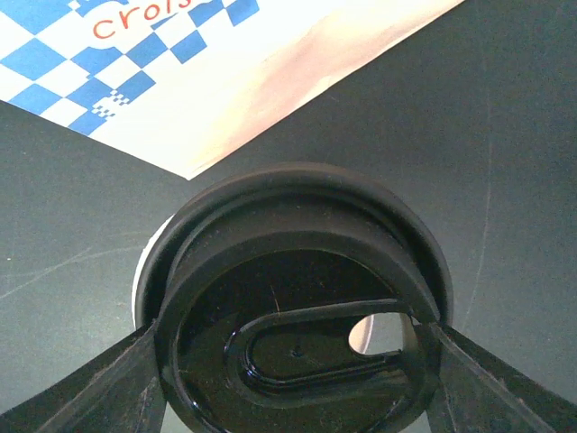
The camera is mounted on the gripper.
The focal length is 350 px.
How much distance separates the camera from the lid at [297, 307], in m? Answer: 0.089
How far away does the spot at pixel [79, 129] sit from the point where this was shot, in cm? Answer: 12.8
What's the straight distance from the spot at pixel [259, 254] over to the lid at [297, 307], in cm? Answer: 2.0
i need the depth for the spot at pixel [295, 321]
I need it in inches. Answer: 3.5
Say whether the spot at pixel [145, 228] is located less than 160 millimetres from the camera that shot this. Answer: No
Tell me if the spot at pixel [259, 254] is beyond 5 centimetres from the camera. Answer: Yes
